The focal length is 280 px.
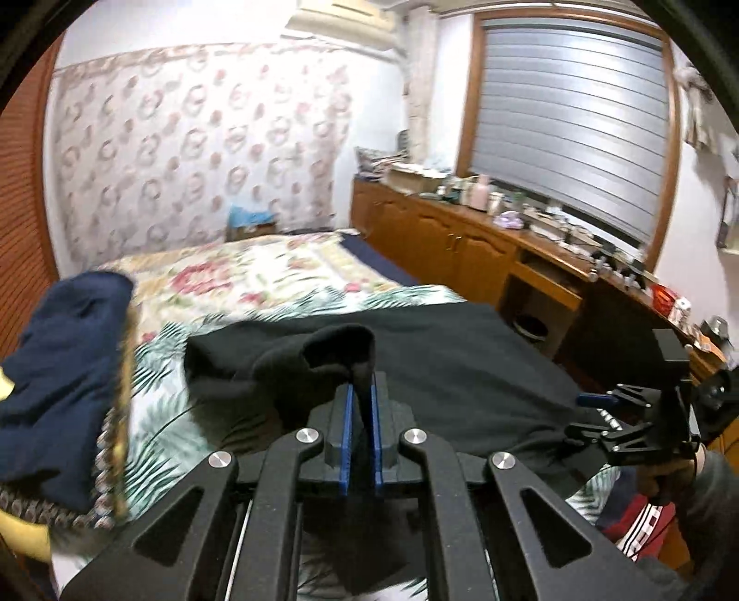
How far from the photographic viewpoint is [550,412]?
0.817ft

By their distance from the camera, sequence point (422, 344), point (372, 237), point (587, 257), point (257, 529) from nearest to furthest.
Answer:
1. point (257, 529)
2. point (422, 344)
3. point (587, 257)
4. point (372, 237)

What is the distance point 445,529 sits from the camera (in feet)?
0.142

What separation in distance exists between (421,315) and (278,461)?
12.93 inches

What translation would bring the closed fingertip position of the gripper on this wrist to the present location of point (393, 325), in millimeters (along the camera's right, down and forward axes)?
(37, -17, 217)

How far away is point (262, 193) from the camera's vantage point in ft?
5.921

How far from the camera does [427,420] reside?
24.3 centimetres

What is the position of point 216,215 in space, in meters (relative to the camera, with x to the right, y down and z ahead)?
(-1.002, -0.657, 1.697)

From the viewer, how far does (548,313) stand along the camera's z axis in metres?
1.387

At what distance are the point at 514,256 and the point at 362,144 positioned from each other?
153.8 centimetres

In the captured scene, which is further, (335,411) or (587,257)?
(587,257)

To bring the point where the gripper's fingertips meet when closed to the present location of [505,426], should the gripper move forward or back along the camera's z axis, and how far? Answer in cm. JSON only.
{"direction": "forward", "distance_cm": 10.6}

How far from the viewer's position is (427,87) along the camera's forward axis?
1652mm

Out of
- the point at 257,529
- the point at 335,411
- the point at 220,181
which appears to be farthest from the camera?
the point at 220,181

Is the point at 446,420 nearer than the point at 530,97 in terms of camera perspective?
Yes

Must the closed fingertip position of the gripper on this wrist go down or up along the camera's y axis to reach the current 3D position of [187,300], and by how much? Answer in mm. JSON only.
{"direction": "up", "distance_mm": 70}

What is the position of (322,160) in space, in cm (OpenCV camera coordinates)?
(-30.1, -111.2, 189.5)

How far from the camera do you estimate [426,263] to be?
1709mm

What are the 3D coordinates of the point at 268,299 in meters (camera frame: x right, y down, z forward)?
(-0.296, -0.037, 0.865)

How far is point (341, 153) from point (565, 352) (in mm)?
2004

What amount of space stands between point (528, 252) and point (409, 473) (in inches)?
55.76

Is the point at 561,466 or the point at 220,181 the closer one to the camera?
the point at 561,466

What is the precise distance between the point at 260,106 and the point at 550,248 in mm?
1939

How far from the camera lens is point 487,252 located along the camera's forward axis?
1.326 metres

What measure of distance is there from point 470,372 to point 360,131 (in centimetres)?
224.6

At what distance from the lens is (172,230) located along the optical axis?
1559mm

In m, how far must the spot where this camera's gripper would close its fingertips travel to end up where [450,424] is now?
0.153
